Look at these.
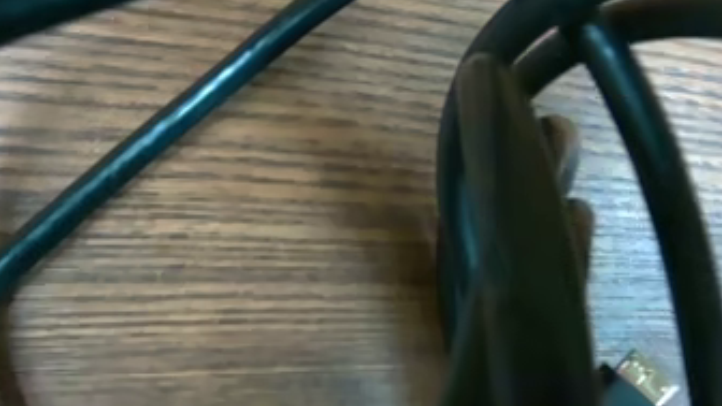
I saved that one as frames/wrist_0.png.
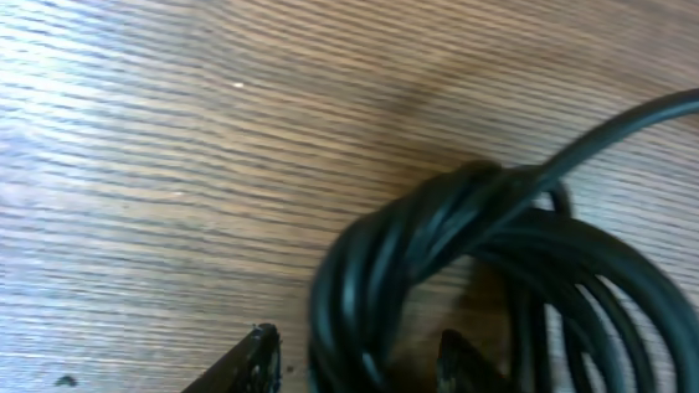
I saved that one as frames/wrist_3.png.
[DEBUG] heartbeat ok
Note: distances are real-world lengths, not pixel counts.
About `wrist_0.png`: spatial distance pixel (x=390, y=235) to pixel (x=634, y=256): 63 mm.
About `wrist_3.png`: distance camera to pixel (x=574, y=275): 107 mm.
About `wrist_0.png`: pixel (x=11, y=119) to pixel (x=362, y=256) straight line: 67 mm.
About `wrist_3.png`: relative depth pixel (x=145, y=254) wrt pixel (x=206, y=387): 49 mm.
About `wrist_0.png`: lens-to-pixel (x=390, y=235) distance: 140 mm.
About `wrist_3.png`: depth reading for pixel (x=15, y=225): 106 mm.
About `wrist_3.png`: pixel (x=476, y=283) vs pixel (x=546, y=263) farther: Pixel (x=476, y=283).
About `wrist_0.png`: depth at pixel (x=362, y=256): 138 mm.
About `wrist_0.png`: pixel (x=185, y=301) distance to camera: 126 mm.
